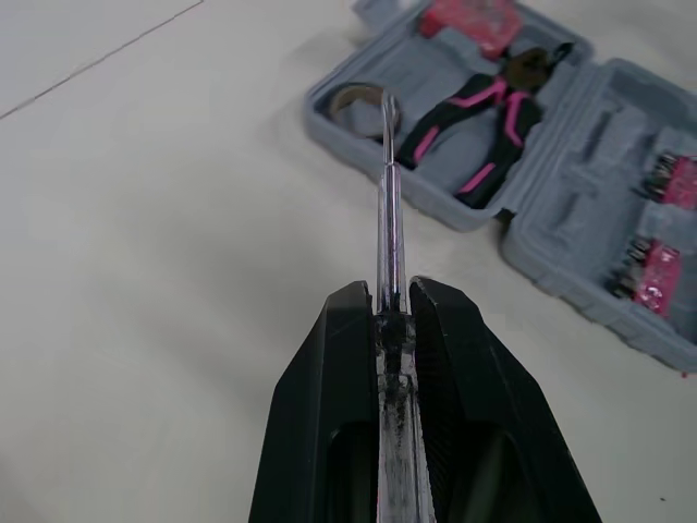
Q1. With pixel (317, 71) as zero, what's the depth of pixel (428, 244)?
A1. -47 mm

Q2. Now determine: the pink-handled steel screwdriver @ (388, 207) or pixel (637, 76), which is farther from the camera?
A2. pixel (637, 76)

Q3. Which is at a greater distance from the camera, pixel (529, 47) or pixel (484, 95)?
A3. pixel (529, 47)

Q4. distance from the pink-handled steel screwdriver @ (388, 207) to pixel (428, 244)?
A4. 105 mm

